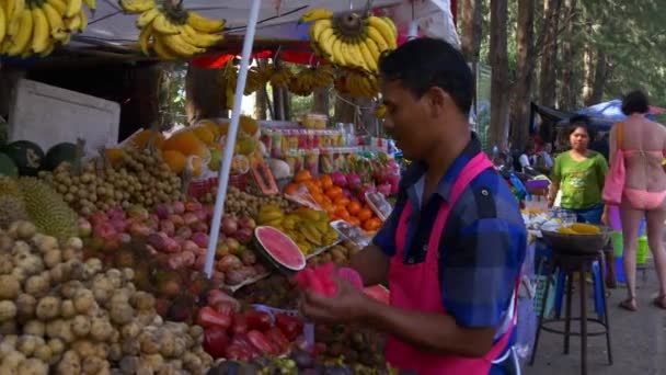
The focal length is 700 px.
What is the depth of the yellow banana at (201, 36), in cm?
394.3
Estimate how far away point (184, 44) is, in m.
3.861
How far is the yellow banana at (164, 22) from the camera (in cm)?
373.8
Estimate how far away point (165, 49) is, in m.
3.939
